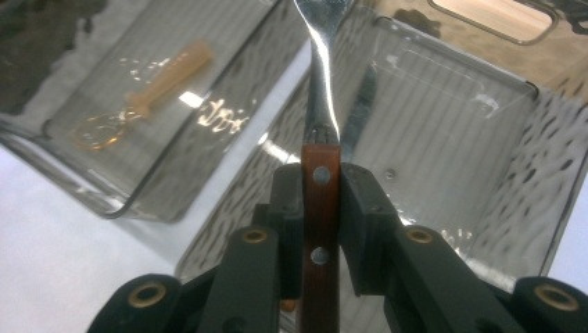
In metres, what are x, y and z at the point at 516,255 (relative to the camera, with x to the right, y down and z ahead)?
(0.125, 0.050, 0.168)

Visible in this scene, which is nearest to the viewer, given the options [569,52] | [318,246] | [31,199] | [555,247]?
[318,246]

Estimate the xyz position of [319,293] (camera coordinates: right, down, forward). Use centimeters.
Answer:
(0.8, 3.7, 8.7)

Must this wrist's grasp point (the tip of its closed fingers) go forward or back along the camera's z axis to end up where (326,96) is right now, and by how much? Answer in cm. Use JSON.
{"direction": "back", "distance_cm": 2.7}

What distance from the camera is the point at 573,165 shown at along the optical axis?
166 millimetres

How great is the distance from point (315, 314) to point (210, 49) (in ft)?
0.804

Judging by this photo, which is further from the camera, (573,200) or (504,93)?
(504,93)

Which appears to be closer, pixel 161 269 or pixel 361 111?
pixel 161 269

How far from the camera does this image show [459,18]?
0.233 meters

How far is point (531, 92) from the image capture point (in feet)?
0.805

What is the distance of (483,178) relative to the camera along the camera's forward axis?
9.03 inches

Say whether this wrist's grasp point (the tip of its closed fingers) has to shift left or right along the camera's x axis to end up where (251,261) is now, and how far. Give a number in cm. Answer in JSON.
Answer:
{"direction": "left", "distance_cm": 1.7}

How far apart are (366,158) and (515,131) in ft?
0.396

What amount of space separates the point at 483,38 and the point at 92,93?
32.9 centimetres

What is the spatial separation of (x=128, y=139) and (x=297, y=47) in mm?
161

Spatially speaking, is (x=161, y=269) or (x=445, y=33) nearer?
(x=161, y=269)

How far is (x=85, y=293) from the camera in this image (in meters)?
0.222

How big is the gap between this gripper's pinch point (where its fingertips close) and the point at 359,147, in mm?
136

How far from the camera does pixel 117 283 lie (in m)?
0.223

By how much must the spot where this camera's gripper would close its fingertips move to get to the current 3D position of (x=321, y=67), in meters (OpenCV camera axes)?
(-0.001, -0.035, -0.027)

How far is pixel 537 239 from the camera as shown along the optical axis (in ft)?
0.530

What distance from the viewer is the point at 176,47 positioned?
269 mm

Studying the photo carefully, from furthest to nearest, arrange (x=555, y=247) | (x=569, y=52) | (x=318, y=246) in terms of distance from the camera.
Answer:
(x=569, y=52), (x=555, y=247), (x=318, y=246)

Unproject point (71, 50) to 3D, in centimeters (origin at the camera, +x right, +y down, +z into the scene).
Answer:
(-17.9, -9.4, 24.2)

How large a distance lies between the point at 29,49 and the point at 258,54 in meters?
0.168

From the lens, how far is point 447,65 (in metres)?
0.254
